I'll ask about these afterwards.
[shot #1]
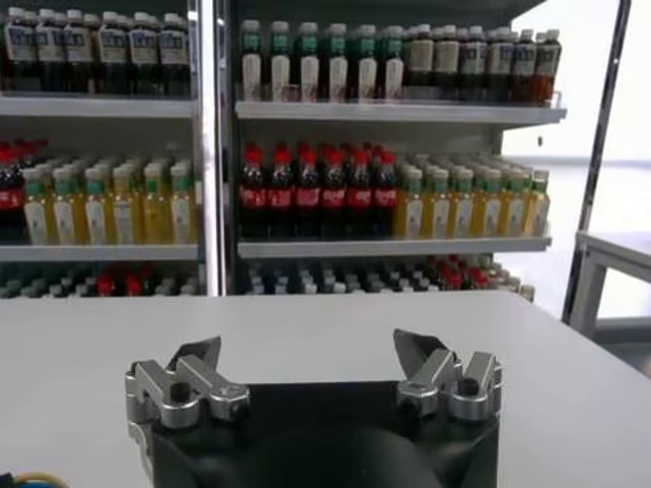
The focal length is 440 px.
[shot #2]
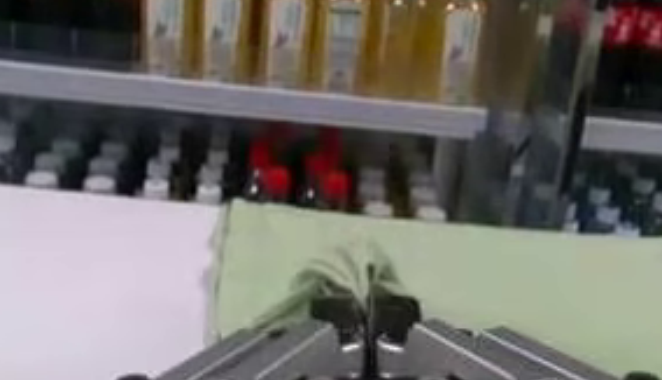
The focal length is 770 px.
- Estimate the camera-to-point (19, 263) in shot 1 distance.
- 1.285 meters.
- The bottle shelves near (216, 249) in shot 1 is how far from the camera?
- Maybe 1.027 meters.
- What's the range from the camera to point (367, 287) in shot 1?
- 1.314 meters.
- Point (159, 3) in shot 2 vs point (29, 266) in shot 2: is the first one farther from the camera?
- yes
